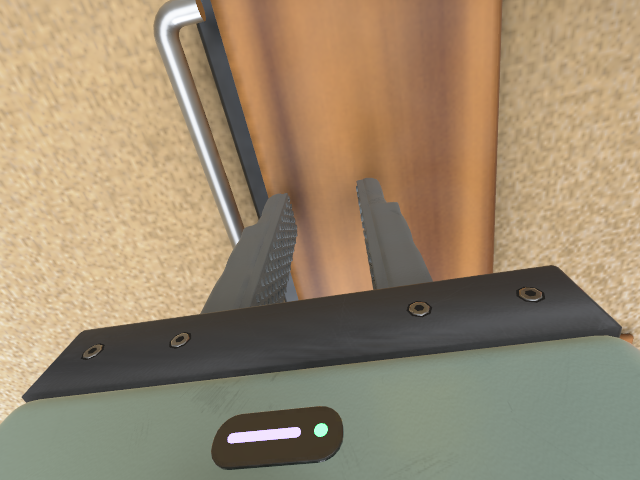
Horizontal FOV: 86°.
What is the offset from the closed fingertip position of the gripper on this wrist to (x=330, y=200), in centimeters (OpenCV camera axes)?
(0.3, -0.5, 1.0)

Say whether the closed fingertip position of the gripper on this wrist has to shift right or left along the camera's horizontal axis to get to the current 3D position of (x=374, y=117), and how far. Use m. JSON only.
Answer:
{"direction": "right", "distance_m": 0.024}

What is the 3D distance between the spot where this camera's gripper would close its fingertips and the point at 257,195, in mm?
52

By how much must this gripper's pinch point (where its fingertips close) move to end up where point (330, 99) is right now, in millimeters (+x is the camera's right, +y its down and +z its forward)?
(2, -52, -15)

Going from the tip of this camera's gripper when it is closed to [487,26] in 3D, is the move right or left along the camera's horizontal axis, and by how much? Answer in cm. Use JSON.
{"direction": "right", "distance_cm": 7.3}

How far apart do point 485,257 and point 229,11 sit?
0.629ft

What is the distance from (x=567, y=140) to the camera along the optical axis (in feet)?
0.691

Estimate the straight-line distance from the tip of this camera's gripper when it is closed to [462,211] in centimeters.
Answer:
8.1

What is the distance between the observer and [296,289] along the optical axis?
0.743 ft

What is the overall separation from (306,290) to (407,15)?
0.158 meters

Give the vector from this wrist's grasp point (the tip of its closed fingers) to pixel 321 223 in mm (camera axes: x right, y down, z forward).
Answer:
(-2, 8, 16)

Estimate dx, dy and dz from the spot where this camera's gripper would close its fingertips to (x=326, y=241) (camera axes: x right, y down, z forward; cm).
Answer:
(0.1, 1.9, 2.2)

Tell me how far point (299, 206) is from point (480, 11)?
0.125 m

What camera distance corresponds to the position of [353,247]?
0.209m

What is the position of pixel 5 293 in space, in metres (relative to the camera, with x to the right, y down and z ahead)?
(-0.235, 0.040, 0.258)

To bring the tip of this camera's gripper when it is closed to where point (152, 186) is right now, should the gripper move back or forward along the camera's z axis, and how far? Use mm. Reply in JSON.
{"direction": "forward", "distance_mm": 36}

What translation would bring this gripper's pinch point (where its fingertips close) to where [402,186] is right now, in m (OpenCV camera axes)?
(0.043, -0.012, 0.007)

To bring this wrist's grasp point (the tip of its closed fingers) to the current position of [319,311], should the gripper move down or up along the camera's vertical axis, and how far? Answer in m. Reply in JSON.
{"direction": "down", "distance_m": 0.033}

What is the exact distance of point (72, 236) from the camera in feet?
0.775

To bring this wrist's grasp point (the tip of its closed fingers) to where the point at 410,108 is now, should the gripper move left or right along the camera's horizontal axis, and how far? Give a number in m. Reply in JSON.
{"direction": "right", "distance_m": 0.042}
